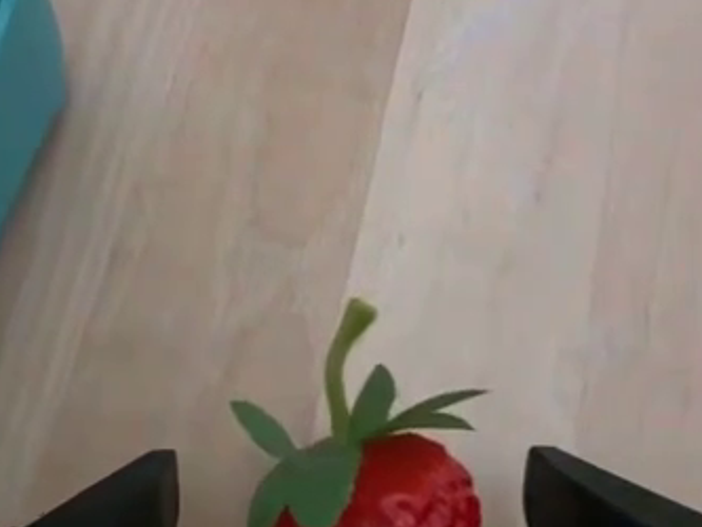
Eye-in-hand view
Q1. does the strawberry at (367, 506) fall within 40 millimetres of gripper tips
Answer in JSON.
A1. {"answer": true}

